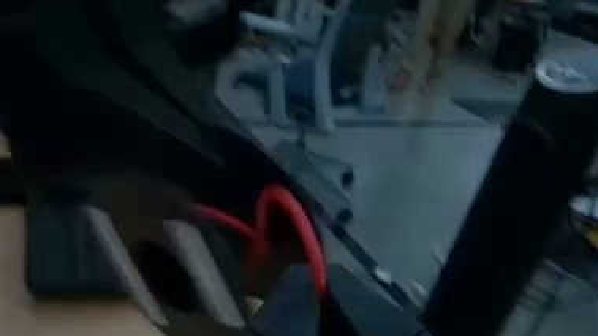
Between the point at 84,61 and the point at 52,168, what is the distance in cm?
3.7

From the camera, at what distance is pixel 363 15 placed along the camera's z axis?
1.913 metres

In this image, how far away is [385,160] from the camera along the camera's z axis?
2.897 metres

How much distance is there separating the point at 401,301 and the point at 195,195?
5.733 feet

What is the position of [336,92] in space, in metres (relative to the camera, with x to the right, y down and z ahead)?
(0.137, -0.284, 1.998)

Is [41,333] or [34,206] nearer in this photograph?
[41,333]

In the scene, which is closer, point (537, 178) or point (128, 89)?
point (128, 89)

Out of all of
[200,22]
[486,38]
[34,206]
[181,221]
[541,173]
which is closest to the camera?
[181,221]

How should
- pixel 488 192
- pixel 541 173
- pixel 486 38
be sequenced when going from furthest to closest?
pixel 486 38 → pixel 488 192 → pixel 541 173

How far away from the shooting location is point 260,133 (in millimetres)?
2778

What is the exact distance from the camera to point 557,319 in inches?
74.00

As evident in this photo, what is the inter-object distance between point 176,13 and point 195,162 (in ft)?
0.272

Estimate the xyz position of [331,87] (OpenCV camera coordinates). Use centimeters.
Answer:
(11.8, -30.0, 197.9)

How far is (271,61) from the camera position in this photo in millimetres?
1946

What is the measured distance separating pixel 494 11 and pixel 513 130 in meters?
5.105

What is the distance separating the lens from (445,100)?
4.293 m

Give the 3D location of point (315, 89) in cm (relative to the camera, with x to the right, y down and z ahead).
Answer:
(5.7, -28.8, 193.4)

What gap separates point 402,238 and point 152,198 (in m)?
2.110

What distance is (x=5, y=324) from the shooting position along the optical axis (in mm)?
376

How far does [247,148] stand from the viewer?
0.151 meters

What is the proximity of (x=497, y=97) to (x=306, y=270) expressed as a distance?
16.481 feet

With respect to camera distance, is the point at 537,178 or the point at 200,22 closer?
the point at 200,22

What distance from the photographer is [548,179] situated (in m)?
0.772
